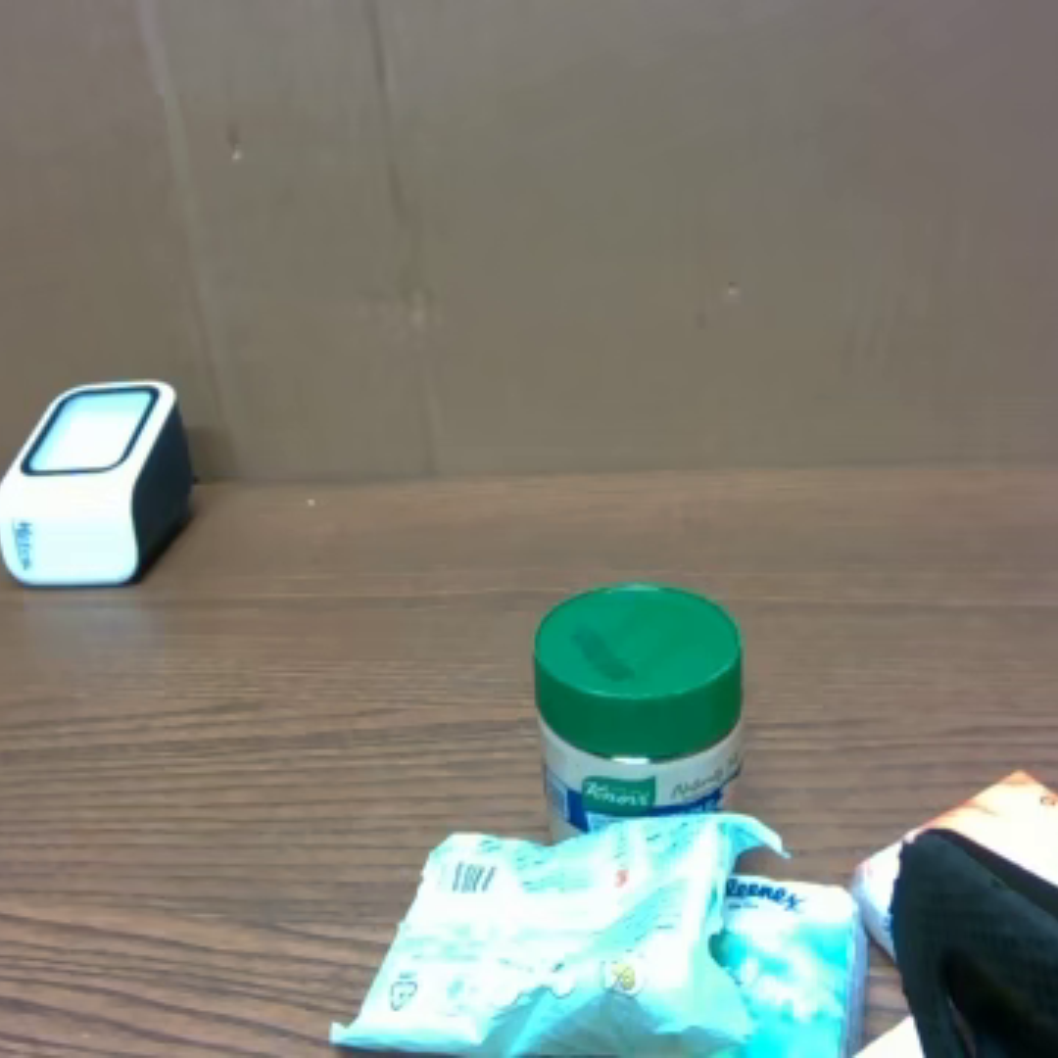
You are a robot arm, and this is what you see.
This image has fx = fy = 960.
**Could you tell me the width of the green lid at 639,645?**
6.0 cm.

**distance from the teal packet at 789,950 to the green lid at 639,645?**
9.4 cm.

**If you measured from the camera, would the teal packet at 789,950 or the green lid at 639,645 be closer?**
The teal packet.

